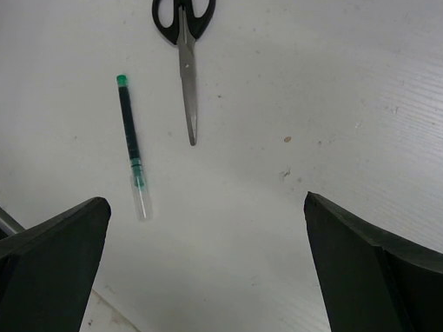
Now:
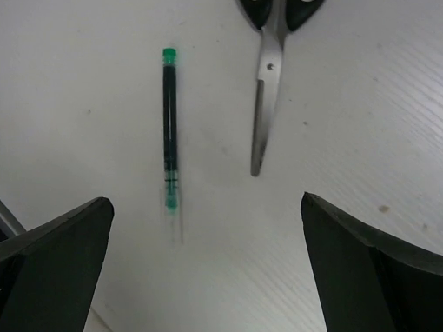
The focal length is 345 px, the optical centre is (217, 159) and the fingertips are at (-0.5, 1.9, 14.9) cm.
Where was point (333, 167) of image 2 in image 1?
[246, 121]
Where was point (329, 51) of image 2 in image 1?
[223, 44]
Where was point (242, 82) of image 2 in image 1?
[172, 83]
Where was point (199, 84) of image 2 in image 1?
[144, 93]
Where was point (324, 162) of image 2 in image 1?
[239, 119]
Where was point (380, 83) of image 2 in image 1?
[262, 53]
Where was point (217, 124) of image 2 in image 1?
[161, 117]
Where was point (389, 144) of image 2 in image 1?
[279, 92]
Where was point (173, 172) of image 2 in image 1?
[136, 159]
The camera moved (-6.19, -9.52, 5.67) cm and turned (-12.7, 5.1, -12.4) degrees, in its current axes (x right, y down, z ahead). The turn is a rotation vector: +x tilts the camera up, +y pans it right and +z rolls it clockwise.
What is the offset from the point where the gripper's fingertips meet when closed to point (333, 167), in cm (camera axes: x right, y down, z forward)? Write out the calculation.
Same point in image 1: (246, 121)
Lens distortion: small
With the camera's turn undone = (246, 121) rotated by (12.7, -5.1, 12.4) degrees = (232, 45)
Parallax in y = 45 - 167 = -122 px
Pixels from centre = 45 - 159 = -114 px
Depth = (focal length · move down - pixels from centre · move ahead) / parallax = (345 · (-9.52) - (-114) · 5.67) / (-122) = (-3284.4 - (-646.38)) / (-122) = -2638.02 / (-122) = 21.6 cm
Right of the camera = (x - centre x) · depth / focal length = (333 - 217) · 21.6 / 345 = 7.3 cm
Down from the camera = (y - centre y) · depth / focal length = (167 - 159) · 21.6 / 345 = 0.5 cm
From the fingertips = (right, down, depth) - fingertips = (7.3, 0.5, 21.6) - (-0.5, 1.9, 14.9) = (7.8, -1.4, 6.7) cm
Would the fingertips close on that exact spot? no
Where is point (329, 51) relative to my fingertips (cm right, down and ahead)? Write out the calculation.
Same point in image 1: (223, 44)
Lens distortion: small
With the camera's turn undone = (223, 44) rotated by (12.7, -5.1, 12.4) degrees = (227, -48)
Parallax in x = 227 - 329 = -102 px
Pixels from centre = 227 - 217 = 10 px
Depth = (focal length · move right - pixels from centre · move ahead) / parallax = (345 · (-6.19) - 10 · 5.67) / (-102) = (-2135.55 - 56.7) / (-102) = -2192.25 / (-102) = 21.5 cm
Right of the camera = (x - centre x) · depth / focal length = (329 - 217) · 21.5 / 345 = 7.0 cm
Down from the camera = (y - centre y) · depth / focal length = (51 - 159) · 21.5 / 345 = -6.7 cm
From the fingertips = (right, down, depth) - fingertips = (7.0, -6.7, 21.5) - (-0.5, 1.9, 14.9) = (7.5, -8.6, 6.6) cm
Would the fingertips close on that exact spot? no
